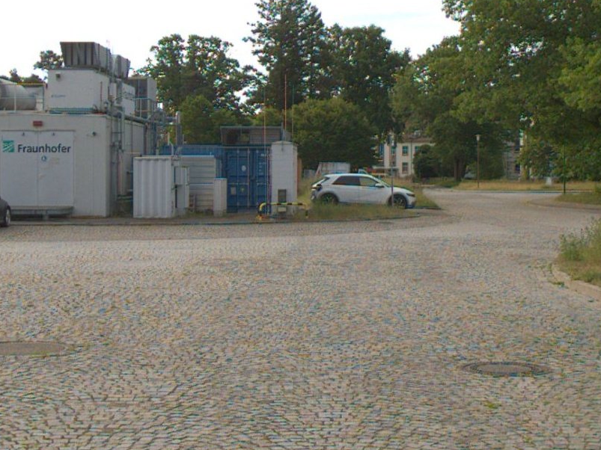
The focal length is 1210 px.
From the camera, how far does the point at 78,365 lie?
32.5 feet

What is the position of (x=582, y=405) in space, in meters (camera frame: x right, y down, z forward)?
(1.95, 1.19, 8.43)

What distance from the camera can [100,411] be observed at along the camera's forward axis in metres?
8.09

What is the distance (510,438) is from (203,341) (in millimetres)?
5037

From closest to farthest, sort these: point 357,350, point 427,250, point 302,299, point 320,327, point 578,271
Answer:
point 357,350
point 320,327
point 302,299
point 578,271
point 427,250

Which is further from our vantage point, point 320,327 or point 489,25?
point 489,25

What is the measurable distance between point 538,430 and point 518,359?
338cm

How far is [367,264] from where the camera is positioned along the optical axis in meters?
22.5

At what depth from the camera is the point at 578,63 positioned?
5683 centimetres

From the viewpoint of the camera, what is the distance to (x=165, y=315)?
13.8 meters

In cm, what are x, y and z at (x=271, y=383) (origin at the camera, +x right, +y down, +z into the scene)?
(-23, 116, 933)

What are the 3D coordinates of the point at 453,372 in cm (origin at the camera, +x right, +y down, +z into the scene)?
(126, 115, 998)

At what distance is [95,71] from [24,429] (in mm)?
36139

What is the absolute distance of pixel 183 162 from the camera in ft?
151

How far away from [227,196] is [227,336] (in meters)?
32.9

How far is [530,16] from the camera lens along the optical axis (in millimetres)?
64667

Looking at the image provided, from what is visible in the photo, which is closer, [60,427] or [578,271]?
[60,427]

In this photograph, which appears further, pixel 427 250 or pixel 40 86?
pixel 40 86

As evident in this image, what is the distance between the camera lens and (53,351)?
34.6 ft

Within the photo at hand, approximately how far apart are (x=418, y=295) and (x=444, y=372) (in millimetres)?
6605

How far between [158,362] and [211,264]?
37.1 feet

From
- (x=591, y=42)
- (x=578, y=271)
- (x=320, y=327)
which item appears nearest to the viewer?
(x=320, y=327)

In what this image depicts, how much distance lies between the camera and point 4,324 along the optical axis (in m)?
12.7
